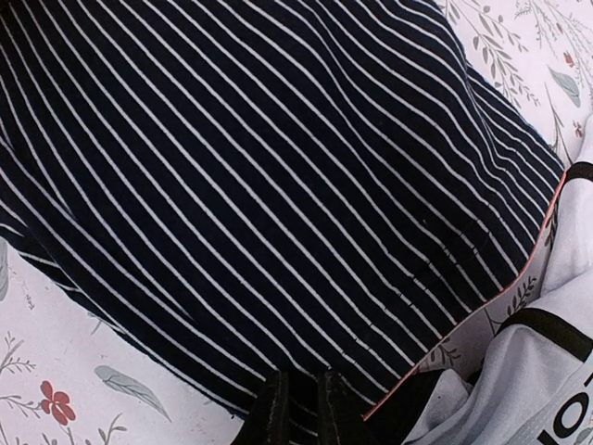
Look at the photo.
- Judging from the image, how far is point column 217, row 260 from point column 180, row 324 in millimetres? Just the number.
= 24
- Give an estimate of the distance between point column 479, row 17 and point column 405, row 360. Answer in millimetres. Just the number.
= 158
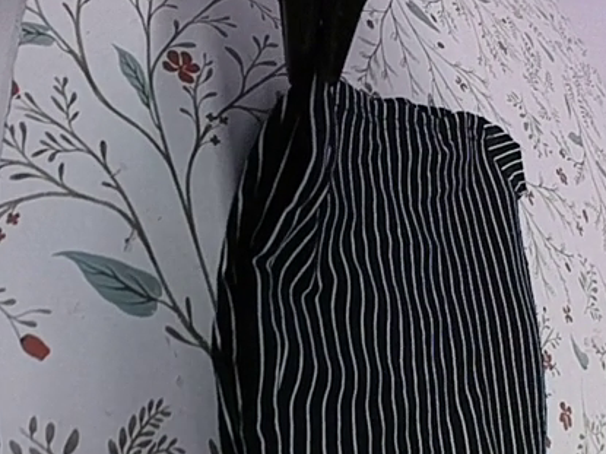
- Judging from the image, how far is point column 536, row 356 from point column 260, row 168 in millimetres? Just the number.
= 163
- Give an estimate of the distance between point column 425, row 45 and point column 82, row 43. Answer in millimetres. Just the number.
= 226
